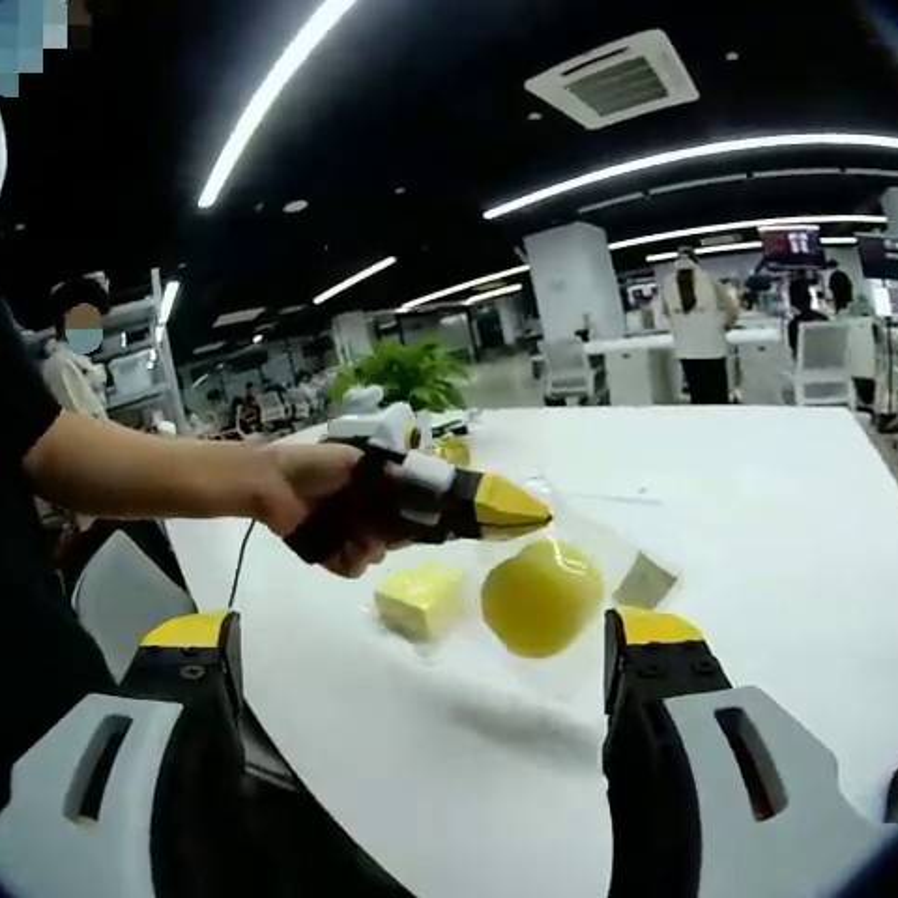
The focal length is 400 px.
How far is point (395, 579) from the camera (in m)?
0.44
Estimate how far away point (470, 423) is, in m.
1.36
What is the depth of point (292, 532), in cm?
27.6
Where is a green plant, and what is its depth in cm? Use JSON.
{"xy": [420, 375], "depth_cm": 98.8}
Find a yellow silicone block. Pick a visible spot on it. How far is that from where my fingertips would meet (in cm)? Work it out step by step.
Where the fingertips would meet: pixel (453, 605), depth: about 12.8 cm
Yellow silicone block: pixel (420, 599), depth: about 38.8 cm
Ahead = object depth - fingertip depth = 38.8 - 12.8 = 26.0 cm
Right of the fingertips: about -1.2 cm
Down from the fingertips: about 10.5 cm
Total distance = sqrt(ahead^2 + right^2 + down^2) = sqrt(26.0^2 + (-1.2)^2 + 10.5^2) = 28.1 cm
